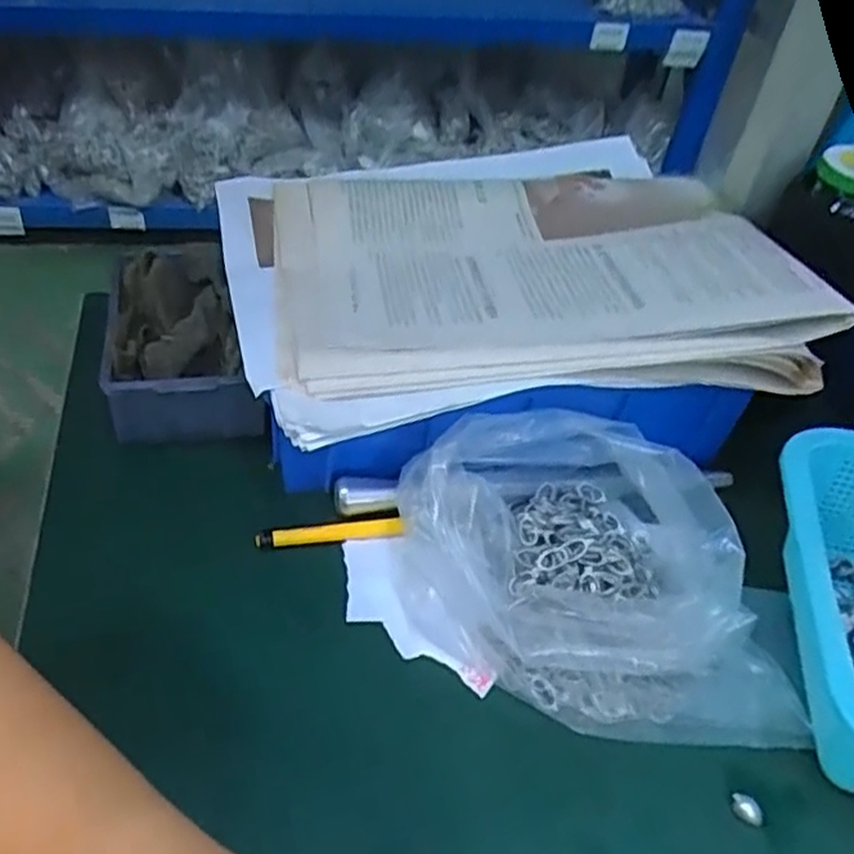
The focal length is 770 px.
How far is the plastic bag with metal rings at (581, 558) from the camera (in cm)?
37.1
